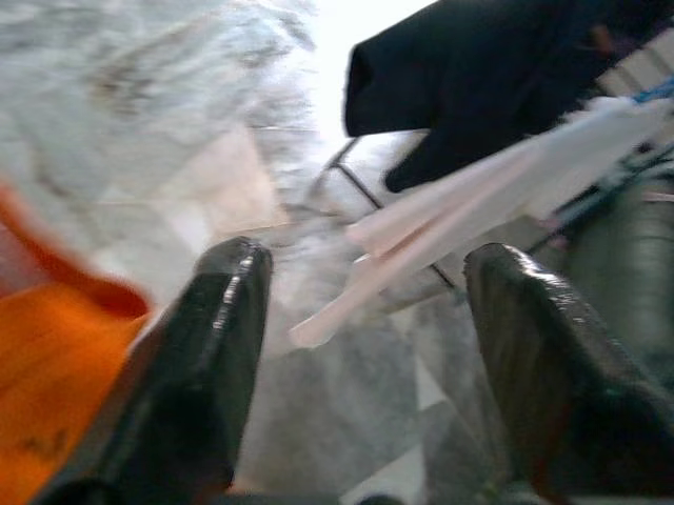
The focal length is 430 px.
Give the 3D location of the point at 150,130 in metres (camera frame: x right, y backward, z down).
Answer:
(-0.445, -1.005, -0.279)

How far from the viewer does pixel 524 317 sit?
0.236 ft

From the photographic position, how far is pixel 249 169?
1107 millimetres

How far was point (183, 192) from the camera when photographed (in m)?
0.98

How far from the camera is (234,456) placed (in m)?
0.07

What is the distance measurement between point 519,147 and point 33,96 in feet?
3.23

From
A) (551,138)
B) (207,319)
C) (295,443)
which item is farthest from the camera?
(295,443)

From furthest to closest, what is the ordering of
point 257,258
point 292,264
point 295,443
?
point 292,264 → point 295,443 → point 257,258

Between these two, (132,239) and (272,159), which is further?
(272,159)

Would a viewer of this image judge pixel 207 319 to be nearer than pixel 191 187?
Yes

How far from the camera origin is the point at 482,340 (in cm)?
9.4

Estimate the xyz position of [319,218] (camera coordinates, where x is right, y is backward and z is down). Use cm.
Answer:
(-4.9, -115.5, -8.2)

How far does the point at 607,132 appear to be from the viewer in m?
0.50

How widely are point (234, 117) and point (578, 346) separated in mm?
1207

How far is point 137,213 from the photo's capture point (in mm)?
909

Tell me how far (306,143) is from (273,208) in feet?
0.94

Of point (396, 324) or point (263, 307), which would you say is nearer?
point (263, 307)

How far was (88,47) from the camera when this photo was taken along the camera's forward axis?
1.02 metres

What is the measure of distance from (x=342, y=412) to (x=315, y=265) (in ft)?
1.16

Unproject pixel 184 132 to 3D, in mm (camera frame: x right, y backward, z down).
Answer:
(-380, -1054, -290)

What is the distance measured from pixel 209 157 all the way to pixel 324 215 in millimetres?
335

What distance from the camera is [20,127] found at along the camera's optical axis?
877 millimetres

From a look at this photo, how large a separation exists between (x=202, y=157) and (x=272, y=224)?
9.35 inches
